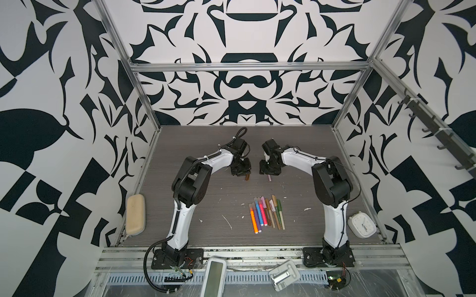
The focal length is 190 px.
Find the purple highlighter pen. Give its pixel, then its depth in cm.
(257, 220), 84.0 cm
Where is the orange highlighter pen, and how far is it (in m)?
(253, 220), 0.841 m
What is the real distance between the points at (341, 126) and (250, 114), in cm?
60.1
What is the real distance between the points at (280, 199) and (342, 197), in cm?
38.6
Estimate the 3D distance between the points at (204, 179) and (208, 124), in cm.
76.2
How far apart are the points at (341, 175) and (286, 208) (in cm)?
38.8
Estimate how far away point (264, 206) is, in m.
0.881
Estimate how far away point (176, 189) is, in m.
0.569
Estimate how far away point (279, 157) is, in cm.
75.3
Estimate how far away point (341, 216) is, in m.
0.591
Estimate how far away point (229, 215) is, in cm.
86.4
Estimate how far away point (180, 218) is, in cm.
59.7
